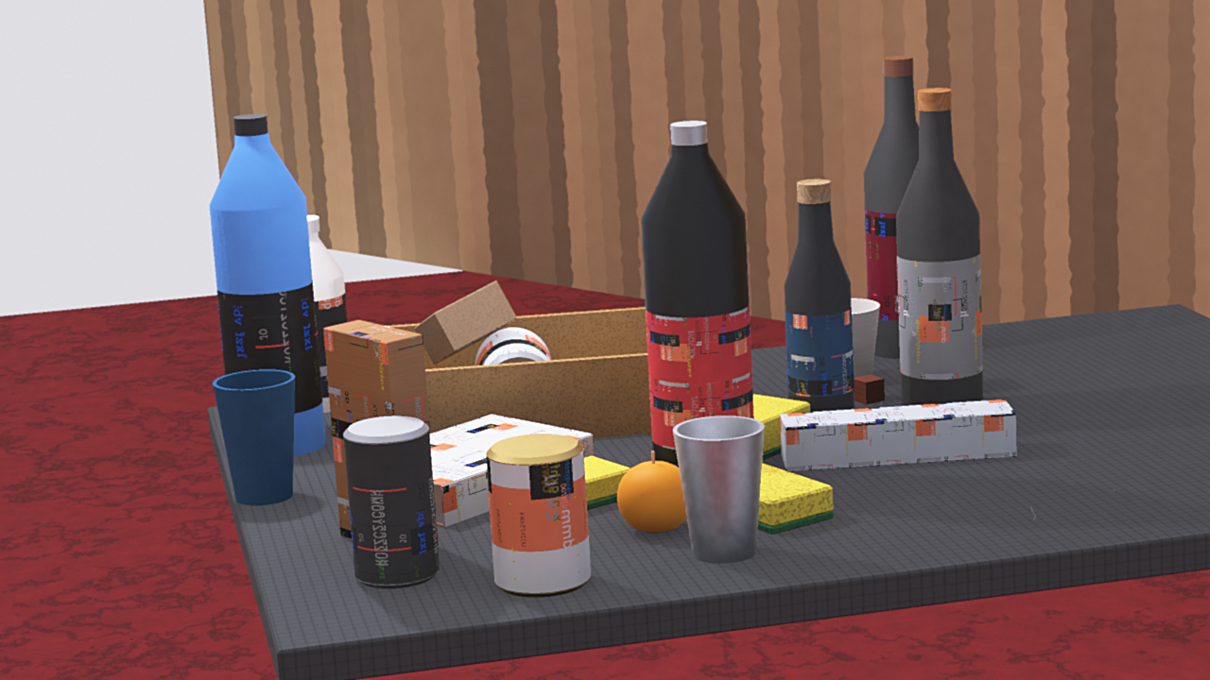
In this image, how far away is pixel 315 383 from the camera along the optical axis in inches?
92.53

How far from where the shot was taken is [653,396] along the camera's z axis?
2159mm

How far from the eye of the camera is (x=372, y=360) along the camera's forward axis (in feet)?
6.60

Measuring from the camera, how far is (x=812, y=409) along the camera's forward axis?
2.29 meters

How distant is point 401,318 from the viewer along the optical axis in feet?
21.28

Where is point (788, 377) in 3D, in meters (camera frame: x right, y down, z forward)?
(0.167, 0.034, 2.311)

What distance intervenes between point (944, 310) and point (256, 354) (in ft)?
2.06

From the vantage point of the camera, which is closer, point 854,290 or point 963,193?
point 963,193

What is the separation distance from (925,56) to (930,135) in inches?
138.24

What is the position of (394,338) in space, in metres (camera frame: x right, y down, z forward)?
(-0.166, -0.001, 2.005)

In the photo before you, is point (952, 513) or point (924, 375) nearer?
point (952, 513)

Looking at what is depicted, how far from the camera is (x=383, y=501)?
6.355 feet

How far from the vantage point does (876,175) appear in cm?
254.2

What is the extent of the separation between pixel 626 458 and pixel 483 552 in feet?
0.90

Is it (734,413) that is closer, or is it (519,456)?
(519,456)

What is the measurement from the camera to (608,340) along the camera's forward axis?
252.6 cm

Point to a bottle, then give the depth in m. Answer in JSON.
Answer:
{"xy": [267, 274], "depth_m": 2.299}

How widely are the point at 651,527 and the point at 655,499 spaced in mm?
26
